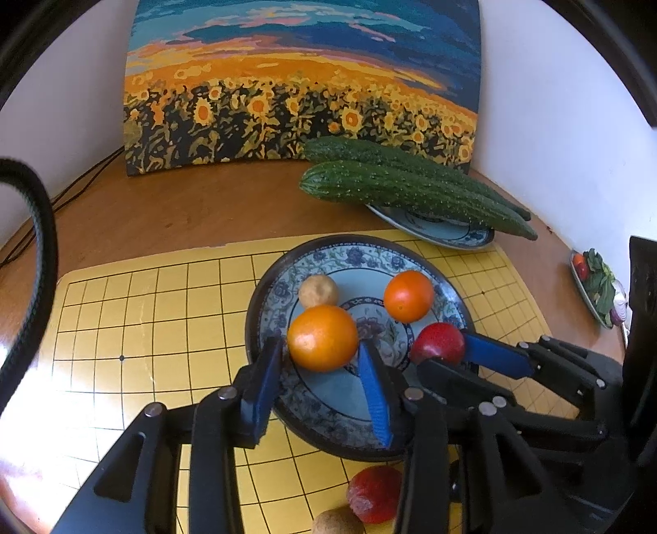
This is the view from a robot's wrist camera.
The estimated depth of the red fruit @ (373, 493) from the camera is 7.8 cm.
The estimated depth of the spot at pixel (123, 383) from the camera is 10.7 cm.
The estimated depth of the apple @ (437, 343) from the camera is 12.4 cm.
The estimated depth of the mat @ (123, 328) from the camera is 12.6 cm.
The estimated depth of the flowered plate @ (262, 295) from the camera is 14.3 cm.
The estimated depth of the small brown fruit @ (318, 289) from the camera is 13.9 cm.
